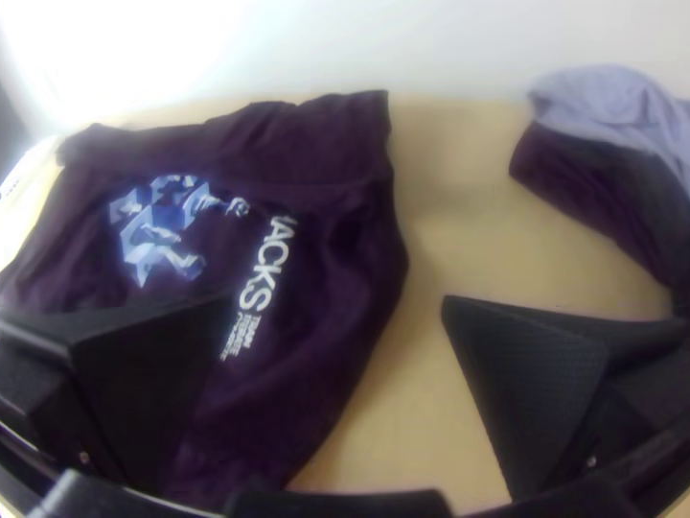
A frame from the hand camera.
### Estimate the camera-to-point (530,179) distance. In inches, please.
11.2 in

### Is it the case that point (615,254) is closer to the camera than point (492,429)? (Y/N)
N

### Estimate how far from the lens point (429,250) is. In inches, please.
10.8 in

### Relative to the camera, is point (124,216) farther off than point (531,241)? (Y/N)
Y

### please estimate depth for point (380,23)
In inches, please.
16.3 in

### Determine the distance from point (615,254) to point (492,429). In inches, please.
10.7 in

